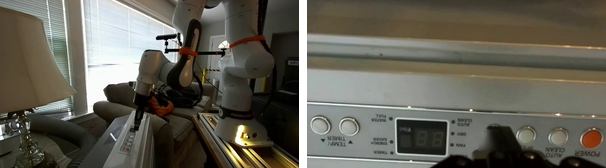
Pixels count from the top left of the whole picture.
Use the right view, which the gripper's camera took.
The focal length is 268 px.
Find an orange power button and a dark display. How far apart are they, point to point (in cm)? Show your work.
Orange power button: pixel (591, 138), depth ≈ 21.2 cm
Dark display: pixel (421, 137), depth ≈ 21.4 cm
Difference in the image plane ≈ 13.5 cm
Depth difference = 21.4 - 21.2 = 0.2 cm
Distance = √(difference in the image plane² + depth difference²) = √(13.5² + 0.2²) = 13.5 cm
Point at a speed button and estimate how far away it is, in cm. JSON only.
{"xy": [527, 135], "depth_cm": 21.3}
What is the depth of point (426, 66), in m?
0.203
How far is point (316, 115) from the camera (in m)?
0.209
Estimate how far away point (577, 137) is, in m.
0.213
